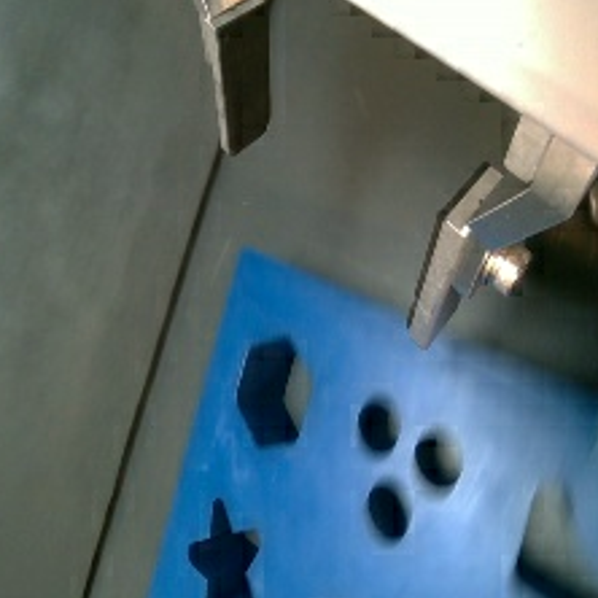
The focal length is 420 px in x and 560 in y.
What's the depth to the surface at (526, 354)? 0.203 m
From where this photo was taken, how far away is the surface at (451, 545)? 0.163 m
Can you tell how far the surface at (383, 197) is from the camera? 0.247 m
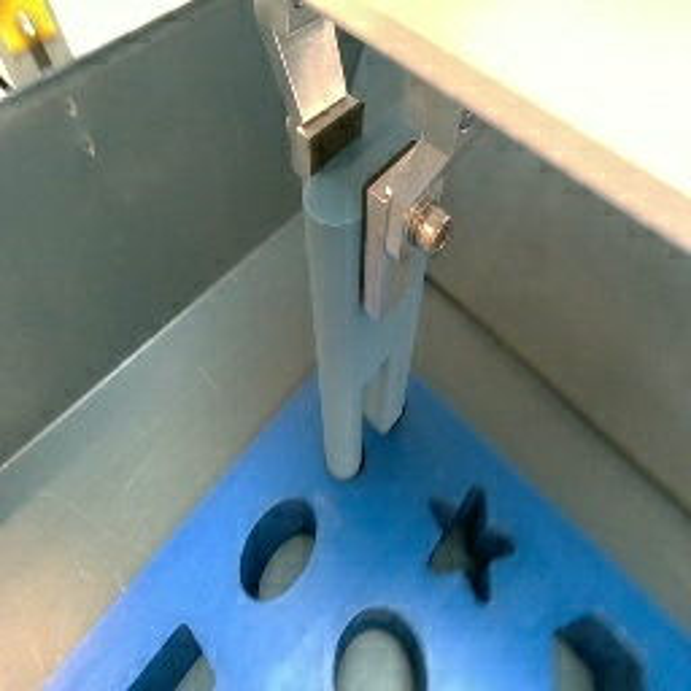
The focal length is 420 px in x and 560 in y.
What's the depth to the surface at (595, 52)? 0.065 m
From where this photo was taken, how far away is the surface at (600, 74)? 0.064 m
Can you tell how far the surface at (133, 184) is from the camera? 0.298 m
